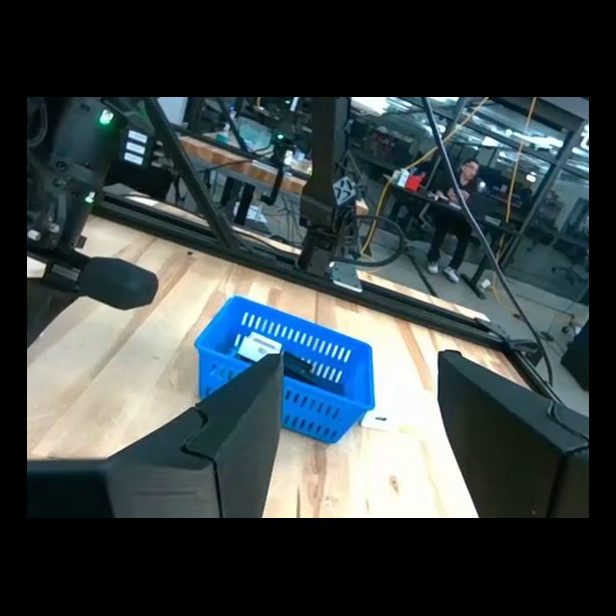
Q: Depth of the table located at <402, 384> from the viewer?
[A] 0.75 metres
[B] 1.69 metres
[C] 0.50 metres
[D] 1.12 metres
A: C
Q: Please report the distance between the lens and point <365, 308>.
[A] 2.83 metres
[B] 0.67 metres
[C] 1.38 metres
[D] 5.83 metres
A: B
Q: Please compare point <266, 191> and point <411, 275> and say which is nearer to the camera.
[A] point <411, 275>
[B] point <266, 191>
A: B
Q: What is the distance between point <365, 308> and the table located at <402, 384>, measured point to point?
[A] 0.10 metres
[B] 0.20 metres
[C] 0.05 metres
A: B
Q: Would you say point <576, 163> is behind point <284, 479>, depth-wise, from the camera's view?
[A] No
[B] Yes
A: B
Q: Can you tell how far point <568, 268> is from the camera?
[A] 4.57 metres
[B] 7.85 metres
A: A
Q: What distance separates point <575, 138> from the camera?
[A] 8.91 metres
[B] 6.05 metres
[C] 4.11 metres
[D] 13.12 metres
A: C
